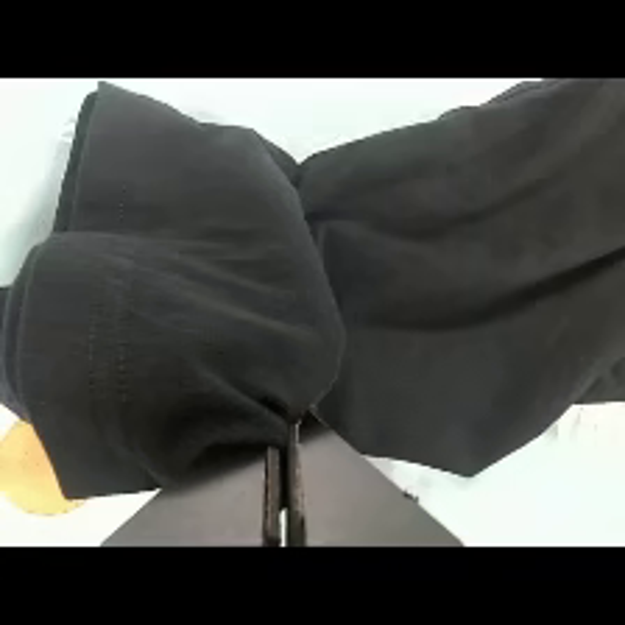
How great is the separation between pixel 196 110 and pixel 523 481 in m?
0.253

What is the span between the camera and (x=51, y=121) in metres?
0.227

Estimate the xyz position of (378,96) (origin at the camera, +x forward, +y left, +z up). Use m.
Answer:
(0.304, -0.039, 0.103)

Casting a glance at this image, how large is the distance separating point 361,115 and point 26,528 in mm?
214

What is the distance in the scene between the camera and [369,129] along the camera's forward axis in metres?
0.301

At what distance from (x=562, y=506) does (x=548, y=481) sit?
0.065 ft

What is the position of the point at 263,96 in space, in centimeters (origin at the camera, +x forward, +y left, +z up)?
(27.2, 1.1, 9.2)

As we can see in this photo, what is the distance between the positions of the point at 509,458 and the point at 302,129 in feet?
0.659

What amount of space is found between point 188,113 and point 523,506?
0.863 feet

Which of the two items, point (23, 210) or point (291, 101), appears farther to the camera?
point (291, 101)

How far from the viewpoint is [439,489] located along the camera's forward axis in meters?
0.325

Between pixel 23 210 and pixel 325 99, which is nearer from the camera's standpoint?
pixel 23 210

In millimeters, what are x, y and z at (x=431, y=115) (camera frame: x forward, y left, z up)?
(321, -67, 99)

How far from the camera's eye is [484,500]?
34.2 cm

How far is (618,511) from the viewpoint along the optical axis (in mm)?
405

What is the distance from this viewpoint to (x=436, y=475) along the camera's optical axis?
0.323 m

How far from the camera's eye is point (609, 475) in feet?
1.314

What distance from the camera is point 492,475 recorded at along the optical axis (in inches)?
13.60

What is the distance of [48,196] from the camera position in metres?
0.227

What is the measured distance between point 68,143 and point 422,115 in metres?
0.168
